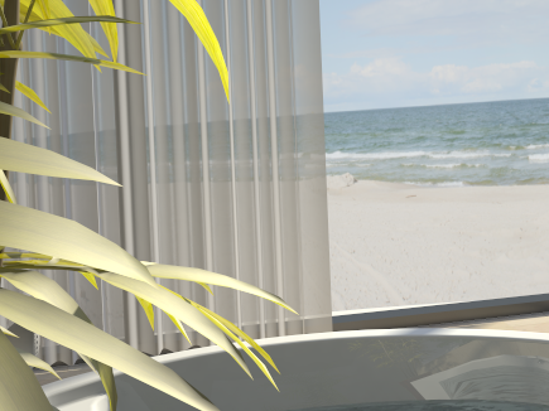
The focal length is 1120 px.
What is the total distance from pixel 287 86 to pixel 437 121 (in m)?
10.9

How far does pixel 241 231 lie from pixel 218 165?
19cm

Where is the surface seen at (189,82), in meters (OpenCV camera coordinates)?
(-0.22, -0.33, 2.98)

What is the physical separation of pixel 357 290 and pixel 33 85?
442 inches

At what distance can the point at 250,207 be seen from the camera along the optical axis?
301 centimetres

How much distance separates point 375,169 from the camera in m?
13.7

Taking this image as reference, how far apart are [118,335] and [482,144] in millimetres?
11133

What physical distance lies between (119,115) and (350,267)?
11051 mm

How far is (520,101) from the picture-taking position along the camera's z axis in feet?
44.6

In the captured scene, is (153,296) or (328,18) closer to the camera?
(153,296)

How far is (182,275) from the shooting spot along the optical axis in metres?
0.55

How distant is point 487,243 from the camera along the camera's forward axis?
13850mm

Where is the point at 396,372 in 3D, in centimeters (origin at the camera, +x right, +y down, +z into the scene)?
(27, 37, 253)

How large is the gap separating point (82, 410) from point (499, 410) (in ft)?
2.80

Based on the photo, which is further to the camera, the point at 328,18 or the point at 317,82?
the point at 328,18

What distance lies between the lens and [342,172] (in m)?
13.7

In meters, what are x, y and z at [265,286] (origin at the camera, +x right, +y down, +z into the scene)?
(-0.02, 0.22, 3.09)

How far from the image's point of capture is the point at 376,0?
44.1 ft

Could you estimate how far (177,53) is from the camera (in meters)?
2.97

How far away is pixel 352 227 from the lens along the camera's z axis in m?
13.8

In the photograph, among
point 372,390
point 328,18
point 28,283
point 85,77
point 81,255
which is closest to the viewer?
point 81,255

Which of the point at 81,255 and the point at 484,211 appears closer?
the point at 81,255

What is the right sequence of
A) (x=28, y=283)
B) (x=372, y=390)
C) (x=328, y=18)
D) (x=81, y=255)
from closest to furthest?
(x=81, y=255), (x=28, y=283), (x=372, y=390), (x=328, y=18)
